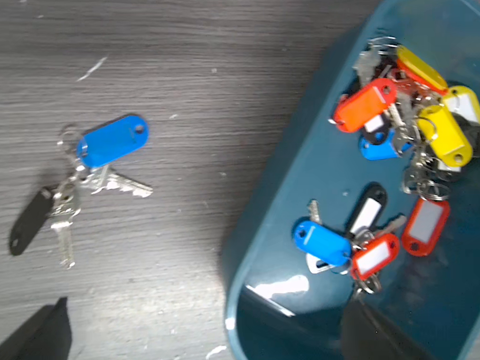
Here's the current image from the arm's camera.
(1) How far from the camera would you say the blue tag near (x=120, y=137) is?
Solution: ~22 centimeters
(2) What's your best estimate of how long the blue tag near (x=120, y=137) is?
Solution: ~5 centimeters
